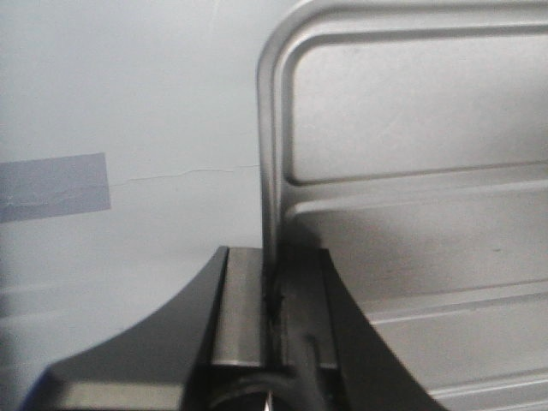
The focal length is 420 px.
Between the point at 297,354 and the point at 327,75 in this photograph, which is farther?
the point at 327,75

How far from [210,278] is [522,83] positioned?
0.318ft

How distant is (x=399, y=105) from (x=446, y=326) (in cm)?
7.8

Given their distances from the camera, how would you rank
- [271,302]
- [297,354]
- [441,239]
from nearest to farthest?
[297,354] < [271,302] < [441,239]

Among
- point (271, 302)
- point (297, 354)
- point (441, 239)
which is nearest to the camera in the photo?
point (297, 354)

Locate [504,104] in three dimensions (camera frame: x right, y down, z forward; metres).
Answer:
(0.065, -0.022, 0.115)

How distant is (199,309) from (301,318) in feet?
0.065

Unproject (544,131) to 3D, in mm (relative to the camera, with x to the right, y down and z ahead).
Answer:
(82, -16, 124)

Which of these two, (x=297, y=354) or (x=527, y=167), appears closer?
(x=297, y=354)

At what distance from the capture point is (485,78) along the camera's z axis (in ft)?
0.368

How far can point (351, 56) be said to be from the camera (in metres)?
0.105

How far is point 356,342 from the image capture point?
0.075 meters

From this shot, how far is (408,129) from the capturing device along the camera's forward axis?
0.373 ft

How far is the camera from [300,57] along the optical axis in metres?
0.102

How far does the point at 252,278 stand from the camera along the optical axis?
0.103 metres

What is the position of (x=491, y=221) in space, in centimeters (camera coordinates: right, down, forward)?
(6.7, 1.1, 12.6)

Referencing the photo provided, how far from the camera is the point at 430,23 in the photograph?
10.3 cm

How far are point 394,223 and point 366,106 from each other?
0.035 metres

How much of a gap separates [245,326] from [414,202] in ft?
0.208

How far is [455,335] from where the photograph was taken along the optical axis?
142 mm

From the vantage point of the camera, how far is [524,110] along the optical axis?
116 mm

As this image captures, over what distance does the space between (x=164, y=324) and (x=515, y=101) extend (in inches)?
4.17
